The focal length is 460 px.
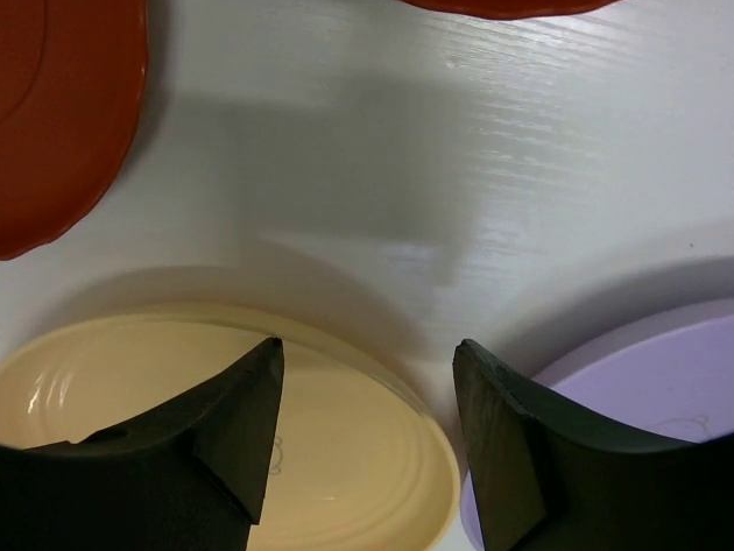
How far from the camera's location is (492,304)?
0.549 feet

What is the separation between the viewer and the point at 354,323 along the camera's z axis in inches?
6.81

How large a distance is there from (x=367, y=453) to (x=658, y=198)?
0.155 meters

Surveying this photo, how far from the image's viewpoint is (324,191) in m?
0.145

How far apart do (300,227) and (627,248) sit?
0.111 meters

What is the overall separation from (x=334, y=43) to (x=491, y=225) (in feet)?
0.238

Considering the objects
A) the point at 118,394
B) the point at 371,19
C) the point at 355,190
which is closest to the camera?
the point at 371,19

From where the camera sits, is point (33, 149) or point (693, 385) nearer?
point (33, 149)

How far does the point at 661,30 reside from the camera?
4.68 inches

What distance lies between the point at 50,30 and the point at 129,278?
0.078m

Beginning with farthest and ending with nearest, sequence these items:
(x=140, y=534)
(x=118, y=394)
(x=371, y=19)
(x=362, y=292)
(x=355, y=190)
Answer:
(x=118, y=394), (x=362, y=292), (x=355, y=190), (x=371, y=19), (x=140, y=534)

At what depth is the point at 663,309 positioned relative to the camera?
16.7 cm

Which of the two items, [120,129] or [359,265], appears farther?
[359,265]

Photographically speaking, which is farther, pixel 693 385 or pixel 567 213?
pixel 693 385

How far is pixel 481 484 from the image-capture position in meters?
0.112

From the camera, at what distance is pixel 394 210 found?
0.485 ft

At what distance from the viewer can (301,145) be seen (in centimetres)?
13.7

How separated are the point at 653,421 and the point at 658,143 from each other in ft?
0.415

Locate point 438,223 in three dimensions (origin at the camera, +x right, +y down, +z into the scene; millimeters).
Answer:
(23, -17, 150)

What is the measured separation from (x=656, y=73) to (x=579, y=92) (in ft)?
0.068

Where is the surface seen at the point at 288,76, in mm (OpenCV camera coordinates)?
(-22, -55, 127)

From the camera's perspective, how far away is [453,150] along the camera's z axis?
137 millimetres

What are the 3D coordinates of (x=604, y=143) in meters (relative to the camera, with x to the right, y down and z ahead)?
(0.071, -0.039, 0.135)
